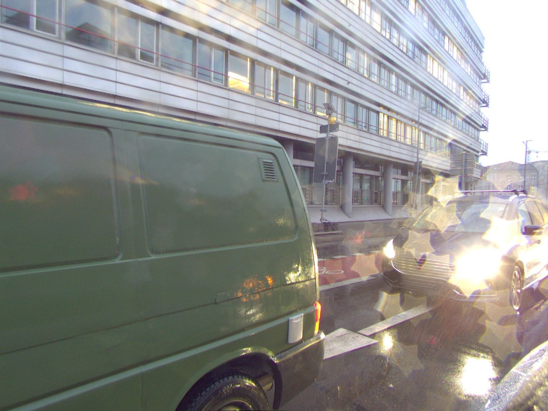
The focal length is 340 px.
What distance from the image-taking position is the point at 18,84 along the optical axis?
1.20 meters

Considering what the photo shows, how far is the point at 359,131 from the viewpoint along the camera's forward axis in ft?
69.8

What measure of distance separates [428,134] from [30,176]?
108ft

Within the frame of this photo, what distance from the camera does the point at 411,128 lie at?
92.7ft

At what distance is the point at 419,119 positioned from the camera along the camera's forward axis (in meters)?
28.7

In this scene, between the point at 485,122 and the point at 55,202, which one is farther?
the point at 485,122

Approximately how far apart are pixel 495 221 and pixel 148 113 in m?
6.94

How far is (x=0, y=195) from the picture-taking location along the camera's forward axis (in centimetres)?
107

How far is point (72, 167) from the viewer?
3.72ft

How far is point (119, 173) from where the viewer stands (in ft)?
4.52

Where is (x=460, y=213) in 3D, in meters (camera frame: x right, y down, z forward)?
(3.80, 0.15, 7.25)

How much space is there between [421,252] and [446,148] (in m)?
32.2

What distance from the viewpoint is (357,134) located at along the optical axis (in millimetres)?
21009

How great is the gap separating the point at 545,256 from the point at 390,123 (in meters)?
20.1

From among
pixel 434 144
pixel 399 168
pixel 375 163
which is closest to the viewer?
pixel 375 163

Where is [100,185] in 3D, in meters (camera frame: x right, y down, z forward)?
(-0.63, -0.07, 1.18)

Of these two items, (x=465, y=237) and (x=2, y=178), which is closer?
(x=2, y=178)

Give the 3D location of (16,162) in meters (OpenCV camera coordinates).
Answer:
(-0.82, -0.13, 1.02)

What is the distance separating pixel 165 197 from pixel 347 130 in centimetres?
1983

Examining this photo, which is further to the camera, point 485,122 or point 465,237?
point 485,122

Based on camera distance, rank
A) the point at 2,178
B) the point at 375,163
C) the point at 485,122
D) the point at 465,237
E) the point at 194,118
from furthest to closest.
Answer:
the point at 485,122 → the point at 375,163 → the point at 465,237 → the point at 194,118 → the point at 2,178

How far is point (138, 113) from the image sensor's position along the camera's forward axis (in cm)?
146

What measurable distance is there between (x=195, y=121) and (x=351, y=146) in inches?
784
